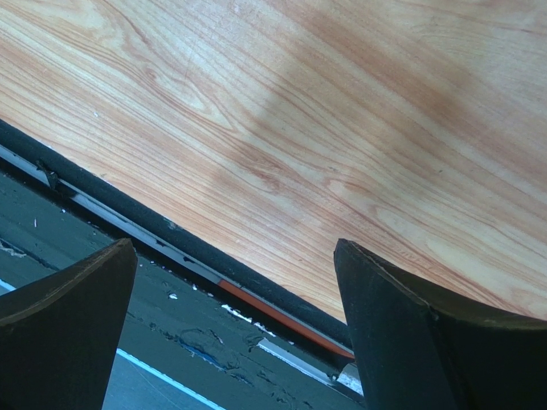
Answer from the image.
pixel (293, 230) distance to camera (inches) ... 7.5
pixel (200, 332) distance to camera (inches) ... 10.1
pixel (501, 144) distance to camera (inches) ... 5.7
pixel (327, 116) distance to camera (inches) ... 6.0
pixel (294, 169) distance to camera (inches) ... 6.7
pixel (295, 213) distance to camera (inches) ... 7.2
